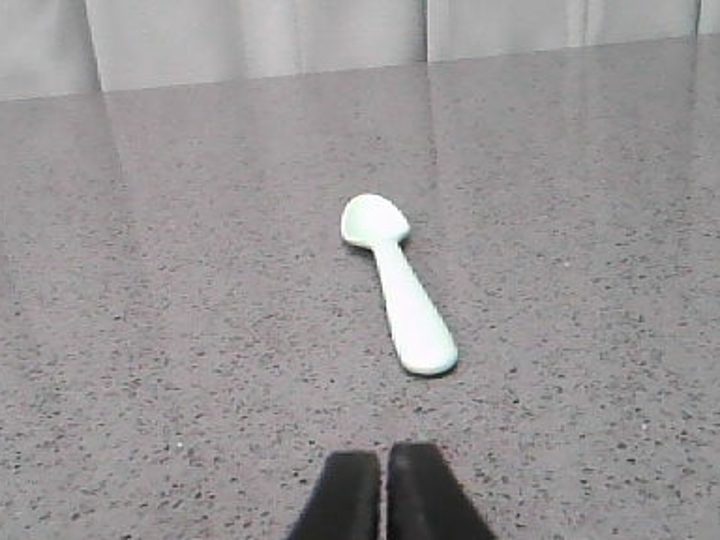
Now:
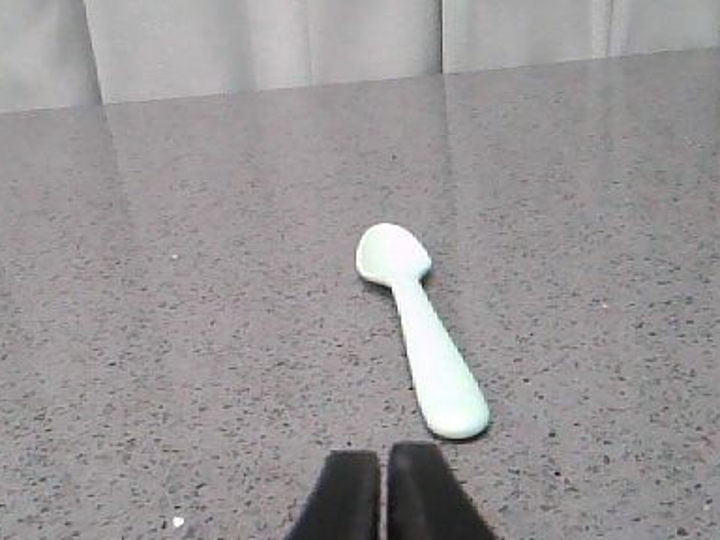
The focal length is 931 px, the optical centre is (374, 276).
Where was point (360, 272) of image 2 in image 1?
[345, 238]
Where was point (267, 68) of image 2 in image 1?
[259, 57]
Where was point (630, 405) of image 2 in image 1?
[584, 346]
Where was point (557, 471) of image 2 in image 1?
[516, 400]
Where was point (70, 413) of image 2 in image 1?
[80, 359]
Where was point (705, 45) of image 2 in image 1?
[675, 35]
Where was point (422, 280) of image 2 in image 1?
[401, 243]
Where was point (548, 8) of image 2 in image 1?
out of view
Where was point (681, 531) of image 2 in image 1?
[621, 445]
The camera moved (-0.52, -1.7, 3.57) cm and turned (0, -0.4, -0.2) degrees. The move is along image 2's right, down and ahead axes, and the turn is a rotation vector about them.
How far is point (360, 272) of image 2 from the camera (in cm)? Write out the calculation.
Match in image 1: (345, 238)
Lens distortion: small
With the camera's turn undone = (345, 238) rotated by (0, 0.4, 0.2) degrees = (352, 238)
Shift in y = 238 - 272 = -34 px
Pixels from centre = 238 - 276 = -38 px
Depth = (focal length * move down - pixels from centre * move ahead) / shift = (931 * (-1.7) - (-38) * 3.57) / (-34) = (-1582.7 - (-135.66)) / (-34) = -1447.04 / (-34) = 42.6 cm
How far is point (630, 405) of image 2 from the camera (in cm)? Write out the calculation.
Match in image 1: (584, 346)
Lens distortion: small
With the camera's turn undone = (584, 346) rotated by (0, 0.4, 0.2) degrees = (591, 347)
Shift in y = 347 - 405 = -58 px
Pixels from centre = 347 - 276 = 71 px
Depth = (focal length * move down - pixels from centre * move ahead) / shift = (931 * (-1.7) - 71 * 3.57) / (-58) = (-1582.7 - 253.47) / (-58) = -1836.17 / (-58) = 31.7 cm
